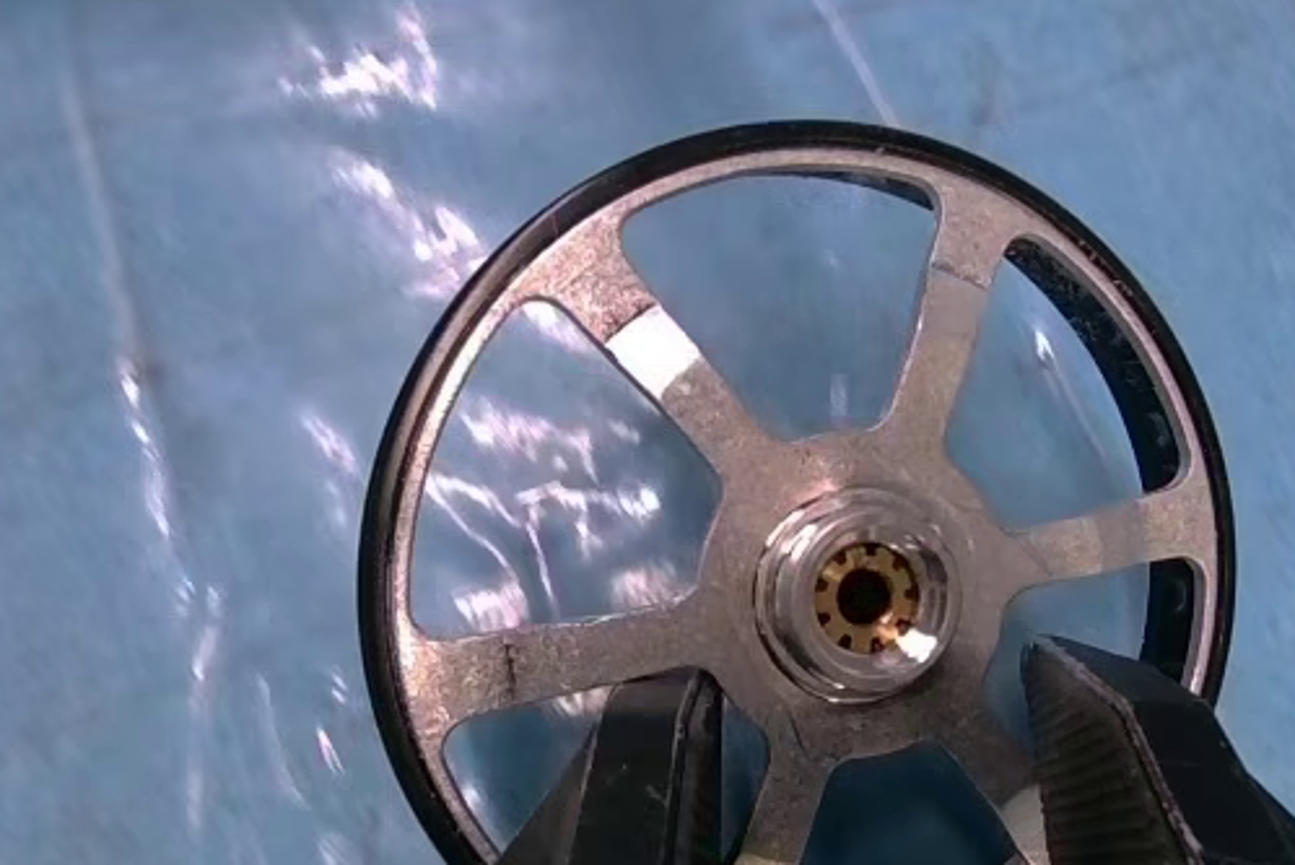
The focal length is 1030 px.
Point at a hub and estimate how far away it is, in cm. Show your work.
Pixel: (857, 588)
Opposite edges: (856, 489), (856, 700)
Size in pixels = 700 - 489 = 211 px
True size ~ 1.9 cm
Distance = focal length * true size / size in pixels = 1030 * 1.9 / 211 = 9.3 cm
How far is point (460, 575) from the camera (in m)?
0.12
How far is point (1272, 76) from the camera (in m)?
0.15
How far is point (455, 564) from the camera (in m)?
0.12
